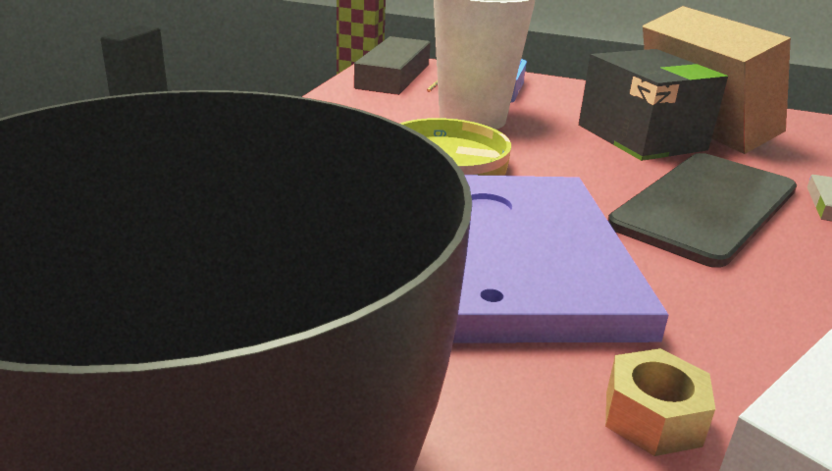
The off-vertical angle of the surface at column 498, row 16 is 7°.
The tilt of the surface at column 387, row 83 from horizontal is 90°.
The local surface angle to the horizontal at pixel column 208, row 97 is 88°.
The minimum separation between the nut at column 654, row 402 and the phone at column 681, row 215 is 123 mm.
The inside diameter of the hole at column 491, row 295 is 12 mm.
